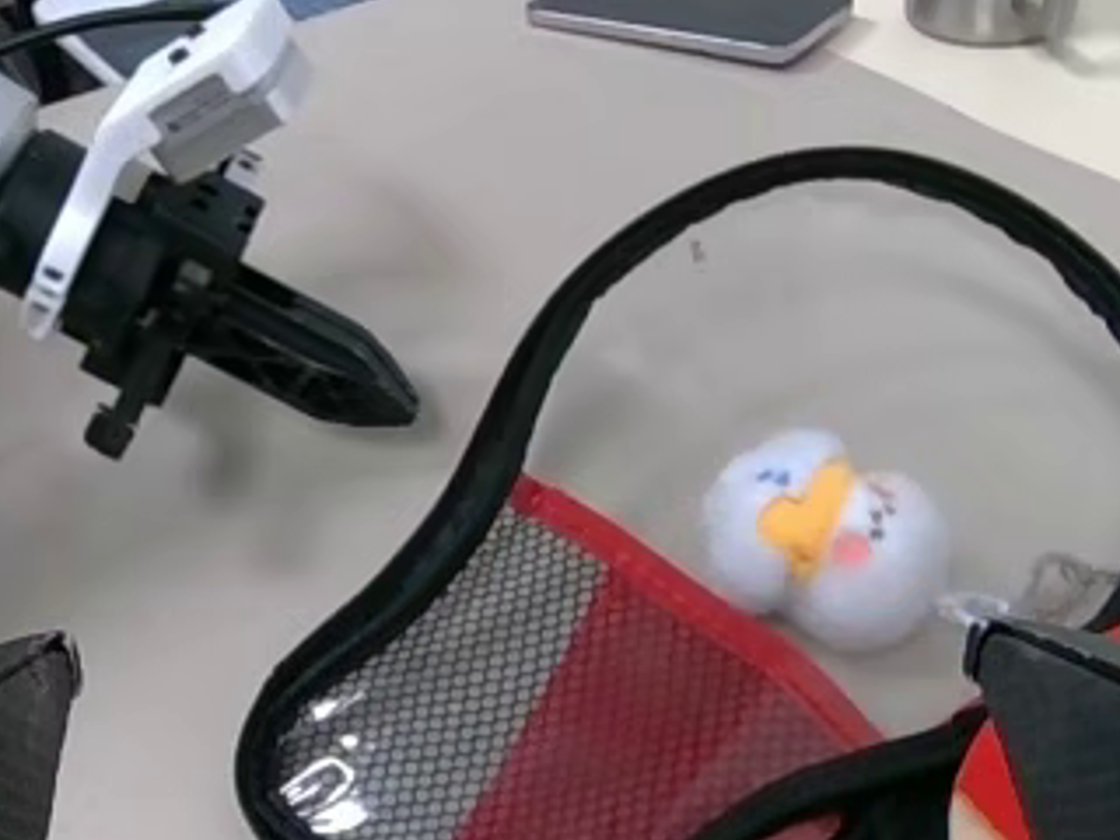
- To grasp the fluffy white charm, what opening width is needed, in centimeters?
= 3.9
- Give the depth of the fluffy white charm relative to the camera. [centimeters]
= 33.5
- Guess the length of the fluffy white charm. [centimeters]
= 5.9
